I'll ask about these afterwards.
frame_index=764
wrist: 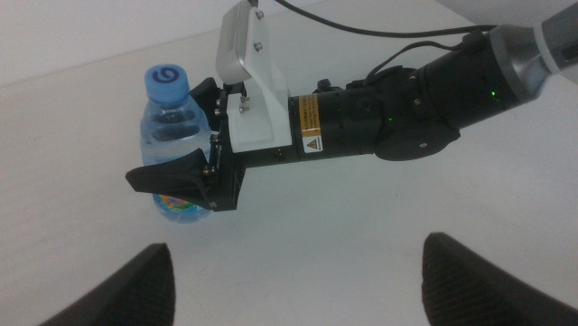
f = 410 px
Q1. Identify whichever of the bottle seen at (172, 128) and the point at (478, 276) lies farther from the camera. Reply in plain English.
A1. That's the bottle seen at (172, 128).

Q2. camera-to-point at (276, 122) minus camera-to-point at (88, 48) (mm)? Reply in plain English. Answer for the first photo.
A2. Close to -271 mm.

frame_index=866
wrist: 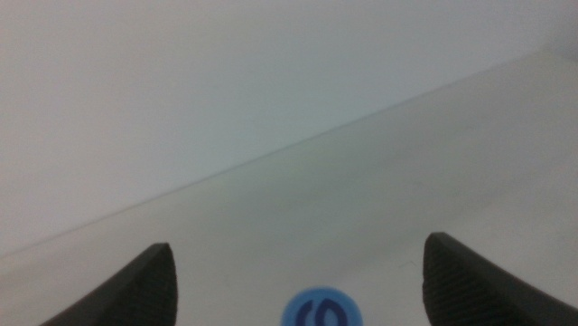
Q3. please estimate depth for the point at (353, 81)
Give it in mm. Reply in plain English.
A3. The depth is 528 mm.

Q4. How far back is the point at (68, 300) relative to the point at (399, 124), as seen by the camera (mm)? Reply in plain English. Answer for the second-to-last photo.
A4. 62 mm behind.

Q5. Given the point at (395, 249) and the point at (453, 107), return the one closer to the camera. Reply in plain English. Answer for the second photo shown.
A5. Pretty sure it's the point at (395, 249).

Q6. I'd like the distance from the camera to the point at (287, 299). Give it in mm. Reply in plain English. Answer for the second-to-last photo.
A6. Approximately 379 mm.

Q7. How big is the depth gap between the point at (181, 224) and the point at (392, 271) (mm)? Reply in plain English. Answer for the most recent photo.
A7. It's 80 mm deeper.

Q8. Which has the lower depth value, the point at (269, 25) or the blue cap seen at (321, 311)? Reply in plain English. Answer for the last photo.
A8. The blue cap seen at (321, 311) is closer.

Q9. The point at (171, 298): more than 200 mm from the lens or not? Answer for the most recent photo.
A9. No

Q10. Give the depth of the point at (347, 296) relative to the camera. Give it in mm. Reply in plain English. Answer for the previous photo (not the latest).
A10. 383 mm, roughly.

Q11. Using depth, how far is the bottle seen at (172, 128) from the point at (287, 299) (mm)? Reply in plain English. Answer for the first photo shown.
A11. About 186 mm, straight-line.

